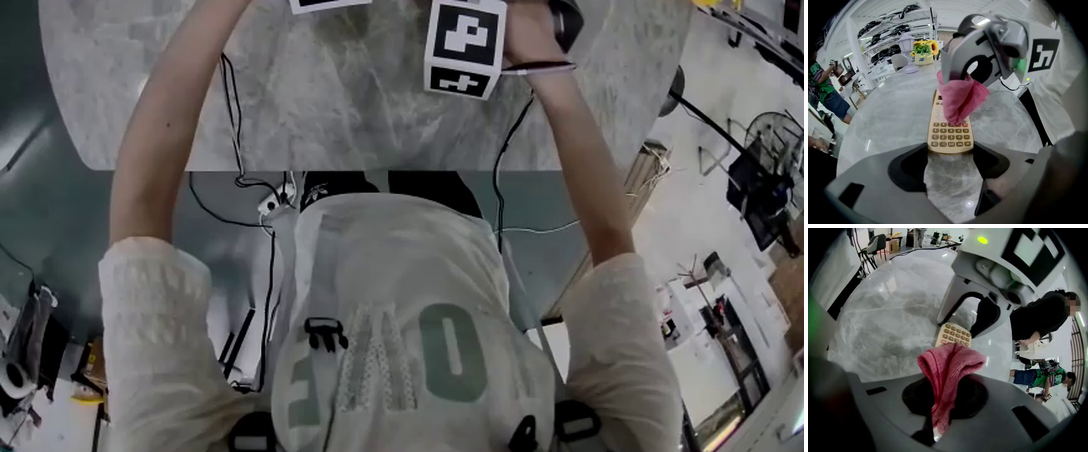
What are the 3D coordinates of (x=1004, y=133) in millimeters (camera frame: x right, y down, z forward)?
(130, 51, 125)

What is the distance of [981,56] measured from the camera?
7.7 cm

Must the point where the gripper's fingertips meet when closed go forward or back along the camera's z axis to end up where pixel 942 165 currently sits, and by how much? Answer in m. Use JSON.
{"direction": "back", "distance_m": 0.024}

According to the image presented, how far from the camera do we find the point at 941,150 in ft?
0.283

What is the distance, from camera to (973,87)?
108 mm

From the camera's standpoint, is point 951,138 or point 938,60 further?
point 938,60

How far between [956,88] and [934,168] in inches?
4.90

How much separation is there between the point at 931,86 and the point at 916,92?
0.178 feet

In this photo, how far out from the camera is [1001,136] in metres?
0.120

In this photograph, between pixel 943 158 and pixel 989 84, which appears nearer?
pixel 943 158

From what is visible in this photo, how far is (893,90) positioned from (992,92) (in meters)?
0.367

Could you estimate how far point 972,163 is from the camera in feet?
0.294

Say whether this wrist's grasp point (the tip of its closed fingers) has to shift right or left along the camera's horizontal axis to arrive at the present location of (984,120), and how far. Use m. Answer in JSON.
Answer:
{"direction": "right", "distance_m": 0.075}

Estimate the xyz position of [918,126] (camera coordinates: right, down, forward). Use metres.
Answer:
(-0.062, 0.030, 0.122)

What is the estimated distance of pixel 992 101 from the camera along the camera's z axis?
18.9 centimetres

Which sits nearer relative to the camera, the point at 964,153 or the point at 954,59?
the point at 954,59

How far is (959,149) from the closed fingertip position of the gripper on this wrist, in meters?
0.022

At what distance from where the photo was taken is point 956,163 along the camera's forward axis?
0.294 ft

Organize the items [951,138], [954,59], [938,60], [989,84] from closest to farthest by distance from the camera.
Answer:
[954,59] → [951,138] → [989,84] → [938,60]

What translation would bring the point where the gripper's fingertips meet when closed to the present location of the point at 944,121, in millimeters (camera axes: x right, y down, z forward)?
(-16, -35, 5)

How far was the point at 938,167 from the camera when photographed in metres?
0.084

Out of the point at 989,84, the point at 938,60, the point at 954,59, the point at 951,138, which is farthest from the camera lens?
the point at 938,60

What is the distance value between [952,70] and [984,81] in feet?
0.223

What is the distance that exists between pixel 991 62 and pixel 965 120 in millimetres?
115

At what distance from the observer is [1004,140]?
4.51 inches

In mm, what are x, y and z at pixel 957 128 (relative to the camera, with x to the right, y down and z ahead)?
(14, 28, 110)

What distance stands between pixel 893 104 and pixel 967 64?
0.648 ft
